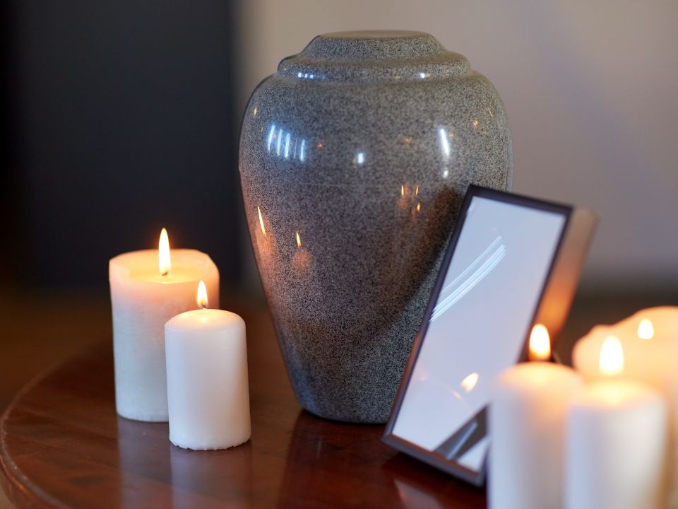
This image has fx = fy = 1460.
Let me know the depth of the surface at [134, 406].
Approximately 104.7 centimeters.
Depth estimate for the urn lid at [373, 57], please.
The depth is 98.6 centimeters.
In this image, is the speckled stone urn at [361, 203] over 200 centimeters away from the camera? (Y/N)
N
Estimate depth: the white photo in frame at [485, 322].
It's about 92.1 centimeters away.
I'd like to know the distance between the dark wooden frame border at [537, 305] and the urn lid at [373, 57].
About 21.3 centimeters apart.
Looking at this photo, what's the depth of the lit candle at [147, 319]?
Its depth is about 103.5 centimeters.
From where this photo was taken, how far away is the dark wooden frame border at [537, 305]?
Estimated at 88.9 centimeters.
